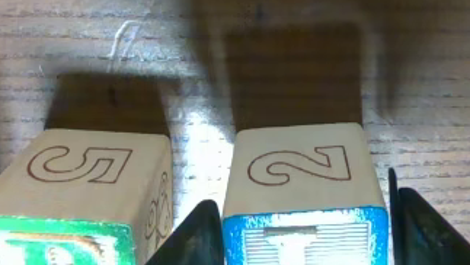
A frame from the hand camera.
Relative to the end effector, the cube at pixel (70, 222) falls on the left.
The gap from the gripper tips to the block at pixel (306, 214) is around 1.5 cm.
